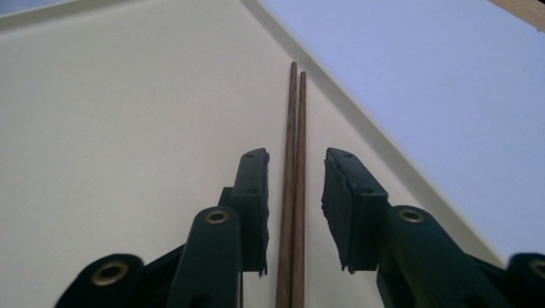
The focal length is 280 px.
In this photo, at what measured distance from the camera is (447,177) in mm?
179

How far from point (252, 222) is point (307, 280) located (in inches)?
3.37

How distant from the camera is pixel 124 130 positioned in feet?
0.612

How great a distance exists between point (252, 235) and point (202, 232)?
1.6 cm

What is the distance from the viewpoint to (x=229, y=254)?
5.7 cm

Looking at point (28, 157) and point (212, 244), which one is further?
point (28, 157)

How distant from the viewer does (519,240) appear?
0.525 feet

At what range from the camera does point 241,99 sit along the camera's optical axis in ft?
0.664

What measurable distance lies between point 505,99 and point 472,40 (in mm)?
71

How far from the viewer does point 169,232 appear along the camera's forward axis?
0.152 metres

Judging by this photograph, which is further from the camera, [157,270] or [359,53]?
[359,53]

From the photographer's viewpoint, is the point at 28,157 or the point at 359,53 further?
the point at 359,53

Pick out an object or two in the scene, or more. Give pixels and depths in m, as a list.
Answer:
- chopsticks (293, 173): 0.173 m

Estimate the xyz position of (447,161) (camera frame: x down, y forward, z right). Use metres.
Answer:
(0.005, 0.186, 0.118)

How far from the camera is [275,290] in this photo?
5.48 inches

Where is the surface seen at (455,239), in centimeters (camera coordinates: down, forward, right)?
(4.7, 15.3, 10.1)

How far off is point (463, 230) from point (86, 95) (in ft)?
0.846

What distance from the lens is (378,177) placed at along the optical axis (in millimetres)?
173
